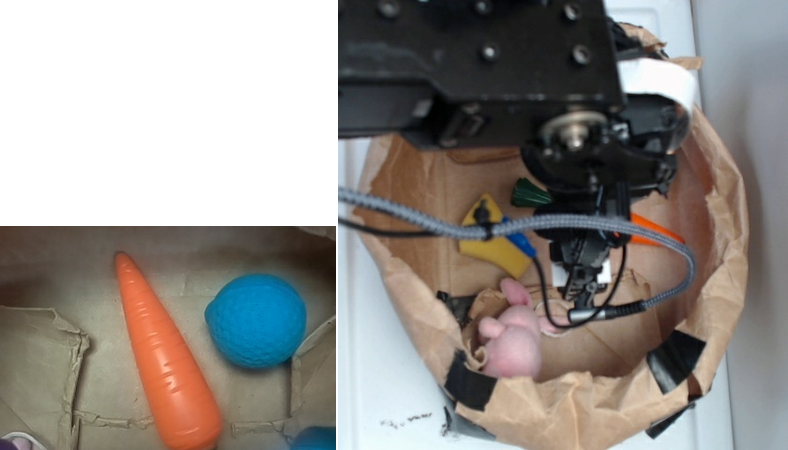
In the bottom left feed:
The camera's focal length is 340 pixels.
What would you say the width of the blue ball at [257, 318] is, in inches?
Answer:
1.6 inches
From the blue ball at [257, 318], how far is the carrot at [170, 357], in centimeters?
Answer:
3.9 centimeters
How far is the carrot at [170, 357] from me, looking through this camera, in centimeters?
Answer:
14.5 centimeters
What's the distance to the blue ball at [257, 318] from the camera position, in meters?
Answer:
0.134 meters
